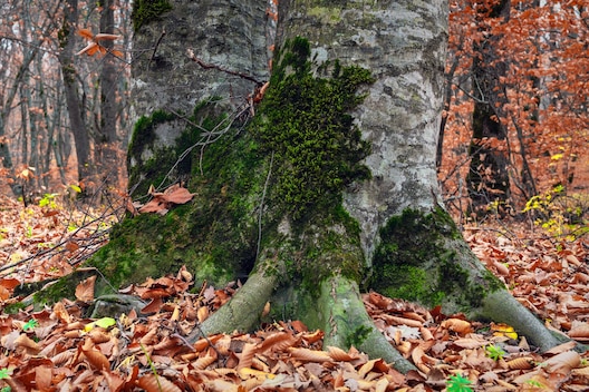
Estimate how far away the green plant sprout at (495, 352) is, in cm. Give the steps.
Endpoints: (485, 352), (505, 352)
Actual size ≈ 9.2 cm
Size in the image = 505 - 485 = 20 px
Focal length ≈ 450 px
Distance = focal length × actual size / size in the image = 450 × 9.2 / 20 = 207.0 cm
